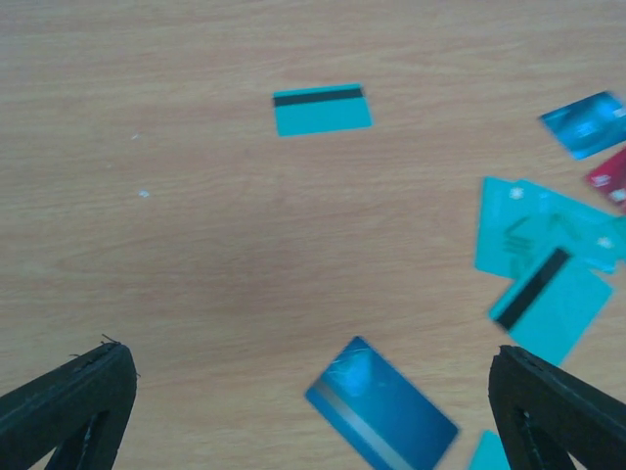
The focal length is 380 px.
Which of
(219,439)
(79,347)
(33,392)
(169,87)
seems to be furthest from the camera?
(169,87)

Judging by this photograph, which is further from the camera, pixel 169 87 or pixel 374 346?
pixel 169 87

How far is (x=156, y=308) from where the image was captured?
0.874 feet

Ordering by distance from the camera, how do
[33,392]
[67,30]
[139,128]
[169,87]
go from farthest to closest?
[67,30] → [169,87] → [139,128] → [33,392]

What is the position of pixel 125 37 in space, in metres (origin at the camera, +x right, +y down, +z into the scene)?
(-0.189, -0.200, 0.390)

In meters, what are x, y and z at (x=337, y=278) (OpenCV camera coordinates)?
(0.020, 0.034, 0.278)

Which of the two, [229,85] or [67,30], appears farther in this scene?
[67,30]

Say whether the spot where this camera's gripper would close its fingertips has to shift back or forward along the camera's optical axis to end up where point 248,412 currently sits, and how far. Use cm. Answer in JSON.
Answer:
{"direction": "forward", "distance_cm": 14.3}

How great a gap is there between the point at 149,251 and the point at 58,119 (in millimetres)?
166

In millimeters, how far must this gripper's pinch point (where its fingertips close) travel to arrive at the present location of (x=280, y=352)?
167

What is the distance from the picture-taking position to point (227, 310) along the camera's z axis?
0.874 ft

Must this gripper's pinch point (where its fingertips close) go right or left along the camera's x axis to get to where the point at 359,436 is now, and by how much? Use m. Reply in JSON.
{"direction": "right", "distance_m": 0.030}

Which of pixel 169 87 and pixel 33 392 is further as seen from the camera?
pixel 169 87

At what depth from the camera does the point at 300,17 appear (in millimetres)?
405

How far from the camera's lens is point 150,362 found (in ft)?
0.82

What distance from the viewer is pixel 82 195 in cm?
30.6

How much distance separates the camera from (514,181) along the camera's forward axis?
317mm

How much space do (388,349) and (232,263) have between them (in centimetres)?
12.6

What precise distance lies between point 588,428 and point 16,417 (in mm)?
92

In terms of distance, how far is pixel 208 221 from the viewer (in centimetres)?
29.6

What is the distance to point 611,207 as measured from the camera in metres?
0.31

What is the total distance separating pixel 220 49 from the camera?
1.255 feet

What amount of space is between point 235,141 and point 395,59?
7.21 inches

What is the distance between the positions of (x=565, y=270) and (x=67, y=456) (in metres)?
0.32

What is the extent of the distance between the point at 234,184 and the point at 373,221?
115 millimetres

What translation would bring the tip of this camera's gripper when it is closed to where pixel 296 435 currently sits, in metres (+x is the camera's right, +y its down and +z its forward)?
(-0.009, 0.090, 0.138)

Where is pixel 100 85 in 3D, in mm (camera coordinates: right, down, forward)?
(-199, -139, 359)
